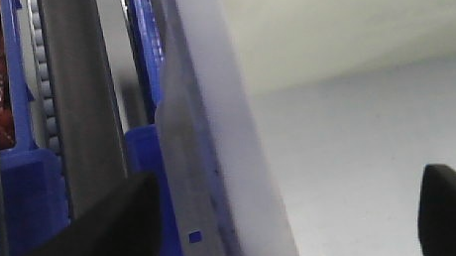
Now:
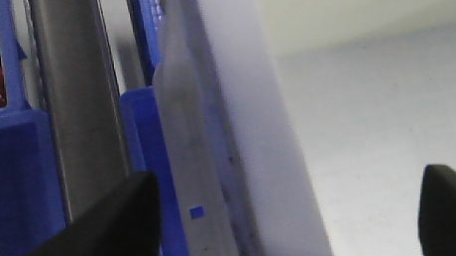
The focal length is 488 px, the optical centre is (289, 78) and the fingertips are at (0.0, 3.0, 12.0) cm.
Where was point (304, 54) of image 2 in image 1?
[289, 90]
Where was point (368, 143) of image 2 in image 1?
[353, 171]
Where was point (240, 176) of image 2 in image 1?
[224, 185]
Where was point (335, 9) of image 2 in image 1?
[314, 49]
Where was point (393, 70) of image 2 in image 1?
[374, 103]
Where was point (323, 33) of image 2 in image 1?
[305, 70]
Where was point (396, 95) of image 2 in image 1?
[378, 126]
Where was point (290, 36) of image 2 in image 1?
[274, 74]
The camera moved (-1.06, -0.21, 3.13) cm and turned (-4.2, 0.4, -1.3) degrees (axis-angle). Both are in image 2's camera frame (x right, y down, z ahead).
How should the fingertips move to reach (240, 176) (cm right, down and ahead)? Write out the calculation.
Match in image 1: (224, 185)
Lens distortion: small
Corrected for the turn = (224, 185) rotated by (4.2, -0.4, 1.3) degrees = (219, 147)
Parallax in y = 147 - 176 = -29 px
Pixels from centre = 147 - 78 = 69 px
Depth = (focal length × move down - pixels from centre × move ahead) / parallax = (488 × (-0.21) - 69 × 3.13) / (-29) = (-102.48 - 215.97) / (-29) = -318.45 / (-29) = 11.0 cm
Right of the camera = (x - centre x) × depth / focal length = (240 - 289) × 11.0 / 488 = -1.1 cm
Down from the camera = (y - centre y) × depth / focal length = (176 - 78) × 11.0 / 488 = 2.2 cm
Offset = (right, down, depth) - fingertips = (-1.1, 2.2, 11.0) - (0.0, 3.0, 12.0) = (-1.1, -0.8, -1.0) cm
Would closing now pinch that exact spot? maybe
